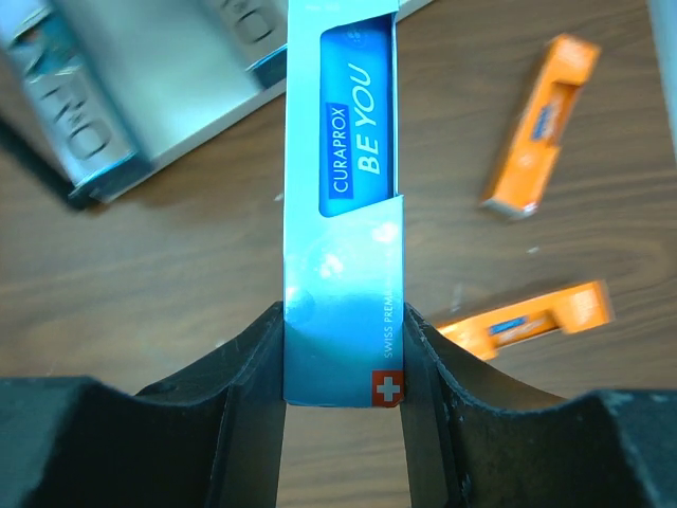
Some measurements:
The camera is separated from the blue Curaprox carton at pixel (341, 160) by 13.0 centimeters.
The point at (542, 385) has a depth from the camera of 36.5 centimeters.
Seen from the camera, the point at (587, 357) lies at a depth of 36.6 centimeters.
